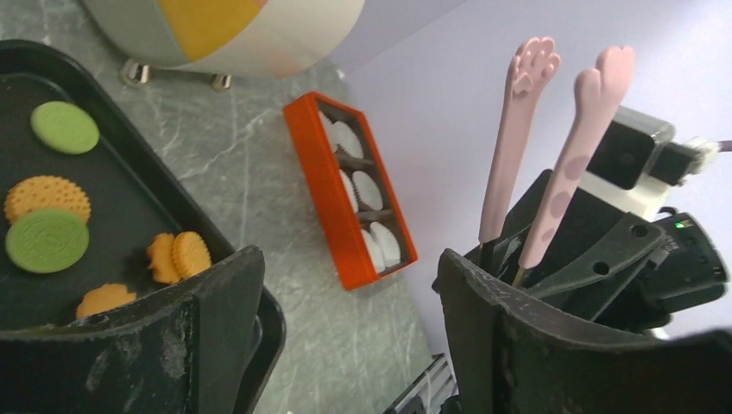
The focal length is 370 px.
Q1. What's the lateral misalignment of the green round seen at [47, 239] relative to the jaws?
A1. Left 20.9 cm

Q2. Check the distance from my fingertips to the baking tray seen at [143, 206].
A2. 27.2 cm

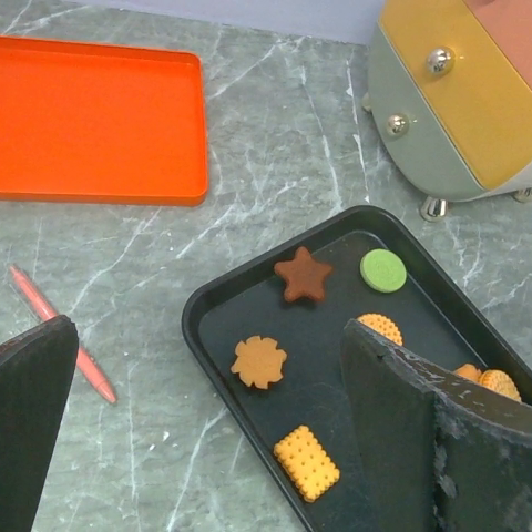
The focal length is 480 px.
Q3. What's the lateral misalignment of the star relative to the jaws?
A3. Right 7.4 cm

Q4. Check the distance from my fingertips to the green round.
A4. 34.0 cm

